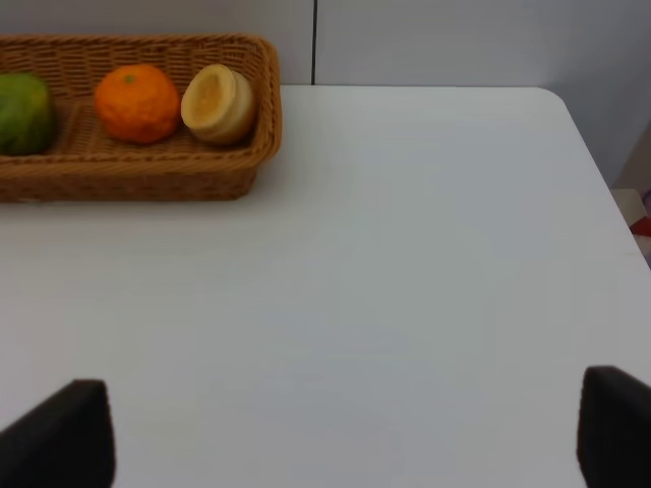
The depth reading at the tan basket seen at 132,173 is 0.48 meters.
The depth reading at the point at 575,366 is 0.44 meters.
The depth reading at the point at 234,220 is 0.54 meters.
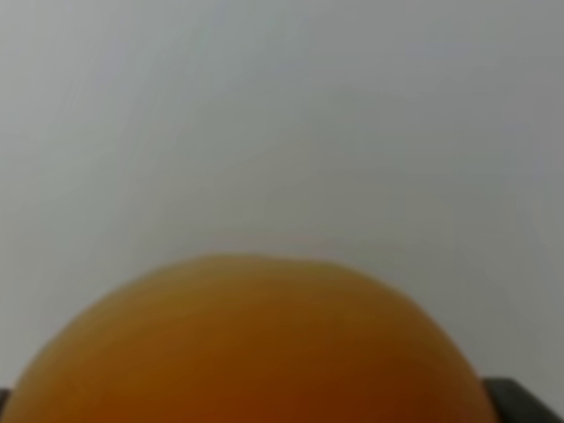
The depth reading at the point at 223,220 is 0.16 meters.
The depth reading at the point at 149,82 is 0.16 meters.
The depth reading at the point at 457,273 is 0.17 meters.
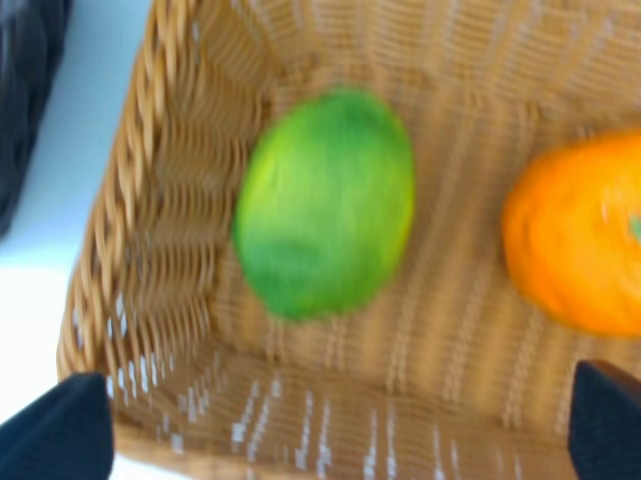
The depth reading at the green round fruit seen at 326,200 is 0.19 meters.
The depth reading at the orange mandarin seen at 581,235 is 0.19 meters.
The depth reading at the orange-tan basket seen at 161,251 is 0.21 meters.
